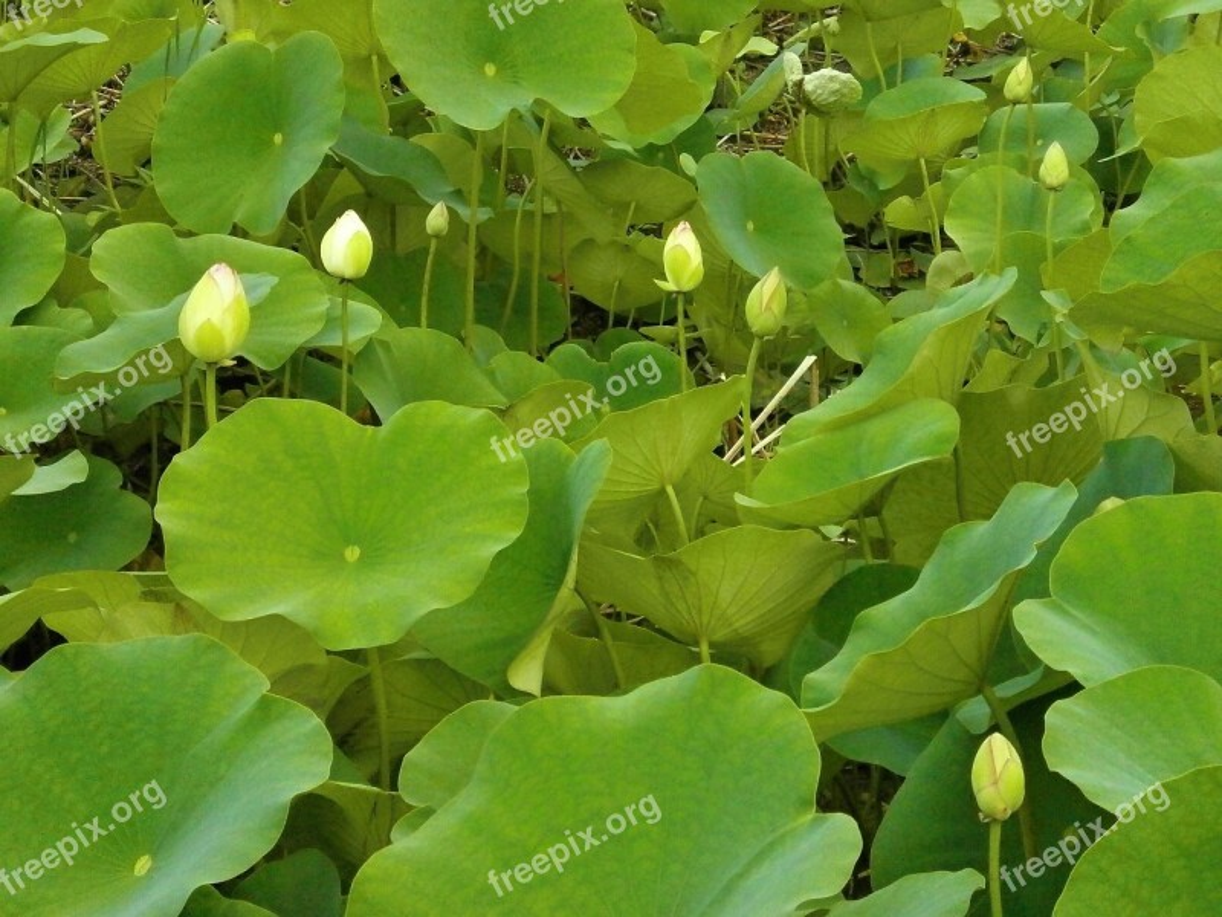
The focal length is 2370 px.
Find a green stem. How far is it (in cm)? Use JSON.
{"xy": [539, 234], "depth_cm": 388.1}
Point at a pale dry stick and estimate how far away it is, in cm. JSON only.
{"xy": [772, 405], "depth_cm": 339.9}
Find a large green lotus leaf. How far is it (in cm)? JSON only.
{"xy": [341, 515], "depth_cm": 262.5}
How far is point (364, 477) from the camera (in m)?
2.644
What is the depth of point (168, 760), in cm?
239.4
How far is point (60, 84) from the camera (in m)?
3.776
